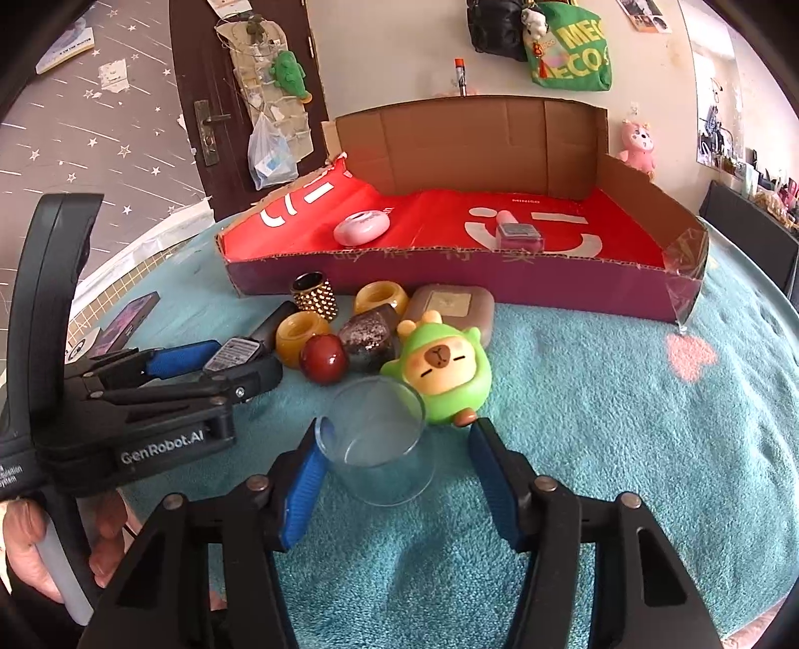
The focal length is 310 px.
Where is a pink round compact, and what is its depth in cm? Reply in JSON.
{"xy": [359, 228], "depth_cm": 26.1}
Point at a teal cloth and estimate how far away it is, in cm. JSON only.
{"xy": [589, 397], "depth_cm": 12.5}
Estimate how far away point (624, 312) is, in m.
0.159
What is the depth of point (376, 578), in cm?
8.4
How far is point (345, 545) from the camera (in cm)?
9.4
